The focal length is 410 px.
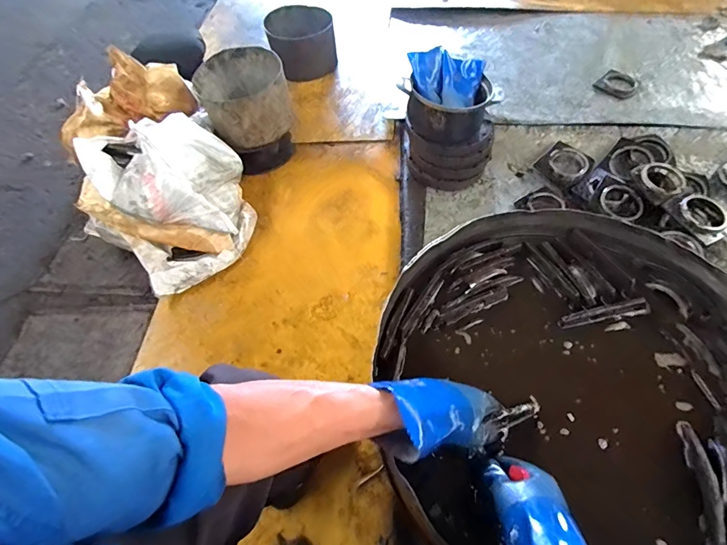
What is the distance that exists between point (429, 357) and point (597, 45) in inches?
71.32

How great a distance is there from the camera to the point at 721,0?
1.842 m

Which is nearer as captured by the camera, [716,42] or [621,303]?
[621,303]

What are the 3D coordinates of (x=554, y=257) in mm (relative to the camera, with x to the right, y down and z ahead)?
(325, -26, 687)

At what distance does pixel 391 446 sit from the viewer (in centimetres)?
45.7

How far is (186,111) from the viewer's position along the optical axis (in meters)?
1.362

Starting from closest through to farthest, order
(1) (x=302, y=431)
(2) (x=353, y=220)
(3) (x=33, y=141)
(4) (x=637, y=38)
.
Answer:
(1) (x=302, y=431), (2) (x=353, y=220), (3) (x=33, y=141), (4) (x=637, y=38)

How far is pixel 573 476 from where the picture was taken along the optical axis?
1.767 feet

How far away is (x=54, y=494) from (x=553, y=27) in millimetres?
2275

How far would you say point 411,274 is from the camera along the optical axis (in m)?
0.694

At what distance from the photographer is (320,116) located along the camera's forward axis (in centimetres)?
159.3

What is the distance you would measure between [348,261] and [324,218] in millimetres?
199

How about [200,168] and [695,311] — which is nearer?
[695,311]

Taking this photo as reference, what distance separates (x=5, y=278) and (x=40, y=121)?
0.813 meters

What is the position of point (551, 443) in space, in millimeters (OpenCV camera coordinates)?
(263, 239, 563)

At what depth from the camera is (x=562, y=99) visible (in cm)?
154.3

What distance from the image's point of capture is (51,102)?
5.551 feet

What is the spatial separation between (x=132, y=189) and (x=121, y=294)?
292mm

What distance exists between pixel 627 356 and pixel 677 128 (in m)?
1.158

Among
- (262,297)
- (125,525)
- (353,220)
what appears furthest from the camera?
(353,220)

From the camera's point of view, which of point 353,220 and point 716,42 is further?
point 716,42

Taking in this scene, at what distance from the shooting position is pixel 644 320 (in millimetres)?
649

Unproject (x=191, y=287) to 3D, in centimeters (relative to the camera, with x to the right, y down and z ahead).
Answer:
(-48.3, 4.4, 117.9)
